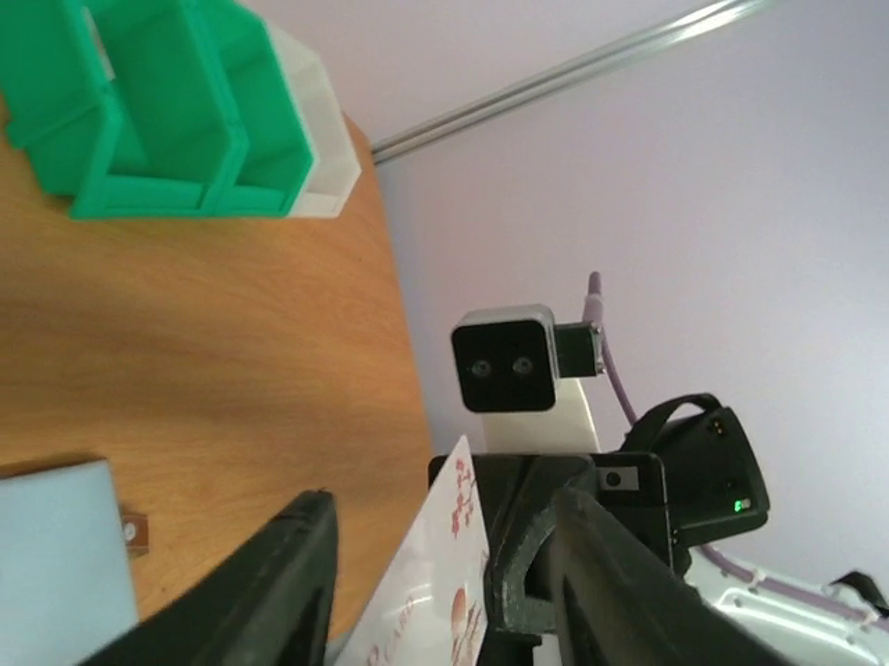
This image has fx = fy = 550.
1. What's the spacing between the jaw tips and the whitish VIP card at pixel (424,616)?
Approximately 3.2 cm.
